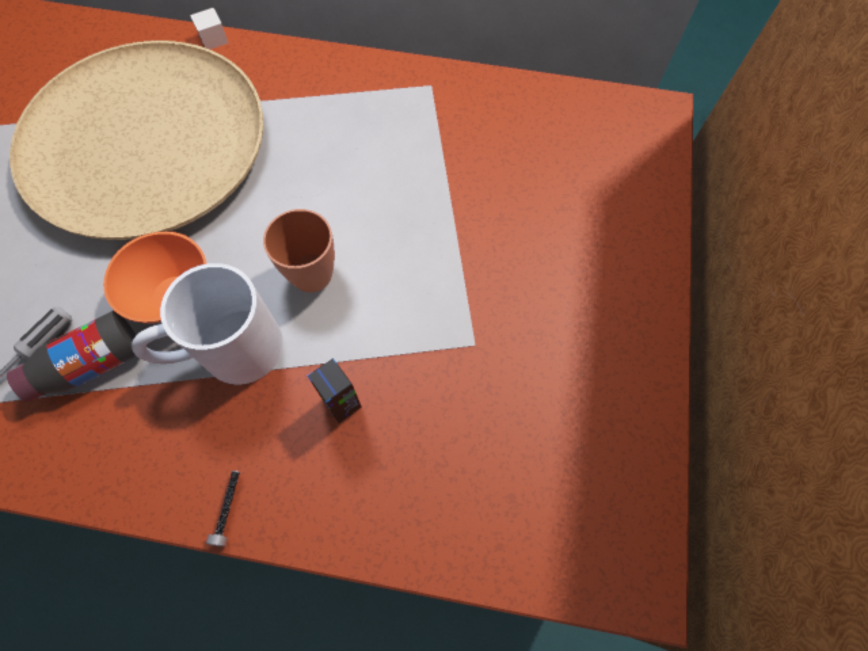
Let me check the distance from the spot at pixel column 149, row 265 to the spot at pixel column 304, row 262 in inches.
5.5
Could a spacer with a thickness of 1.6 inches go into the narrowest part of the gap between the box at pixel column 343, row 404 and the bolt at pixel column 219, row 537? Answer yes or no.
yes
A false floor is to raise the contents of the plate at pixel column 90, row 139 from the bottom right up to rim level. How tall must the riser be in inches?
0.8
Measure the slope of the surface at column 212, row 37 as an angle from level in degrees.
89
